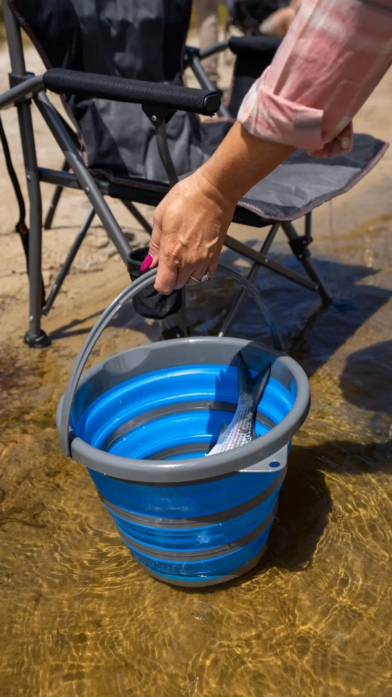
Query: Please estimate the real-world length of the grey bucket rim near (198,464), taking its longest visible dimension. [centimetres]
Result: 27.8 cm.
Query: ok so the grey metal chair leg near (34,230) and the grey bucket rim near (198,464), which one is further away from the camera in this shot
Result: The grey metal chair leg.
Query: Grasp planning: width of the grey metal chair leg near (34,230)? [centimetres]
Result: 2.1 cm.
